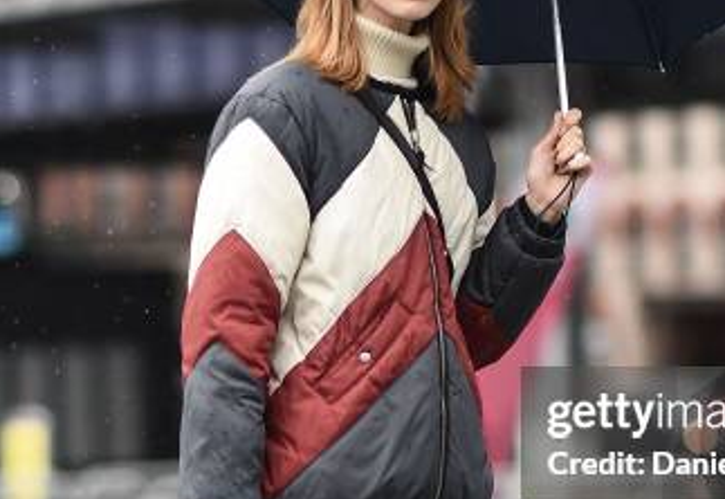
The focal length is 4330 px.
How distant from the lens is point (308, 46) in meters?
6.20

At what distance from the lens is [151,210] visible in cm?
1188

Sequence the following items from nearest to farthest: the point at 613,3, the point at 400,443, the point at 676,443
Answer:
1. the point at 400,443
2. the point at 613,3
3. the point at 676,443

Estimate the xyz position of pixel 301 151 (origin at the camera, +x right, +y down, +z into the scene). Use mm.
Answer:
(-85, -136, 6050)

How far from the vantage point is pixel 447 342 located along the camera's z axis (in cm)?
608

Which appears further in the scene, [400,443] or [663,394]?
[663,394]

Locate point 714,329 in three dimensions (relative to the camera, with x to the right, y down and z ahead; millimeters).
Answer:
(1258, 284, 15440)

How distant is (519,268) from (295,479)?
568 mm

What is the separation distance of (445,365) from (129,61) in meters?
6.07

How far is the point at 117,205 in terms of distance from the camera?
40.1 feet

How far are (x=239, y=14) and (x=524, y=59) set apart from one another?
4.37 m

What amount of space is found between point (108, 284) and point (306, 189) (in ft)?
17.9

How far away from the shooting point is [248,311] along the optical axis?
5.90m

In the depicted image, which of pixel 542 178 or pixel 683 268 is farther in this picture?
pixel 683 268

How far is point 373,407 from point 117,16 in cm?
631

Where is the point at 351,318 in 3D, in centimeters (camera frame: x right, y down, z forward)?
(-2, 10, 602)

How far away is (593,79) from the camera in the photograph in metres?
13.1

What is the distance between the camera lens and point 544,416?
35.3 feet

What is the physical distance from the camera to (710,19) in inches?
292

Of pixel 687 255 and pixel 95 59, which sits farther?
pixel 687 255

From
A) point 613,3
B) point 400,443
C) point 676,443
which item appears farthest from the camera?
point 676,443

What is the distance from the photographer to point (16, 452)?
53.5 ft

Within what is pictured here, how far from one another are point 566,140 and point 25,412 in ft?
26.3
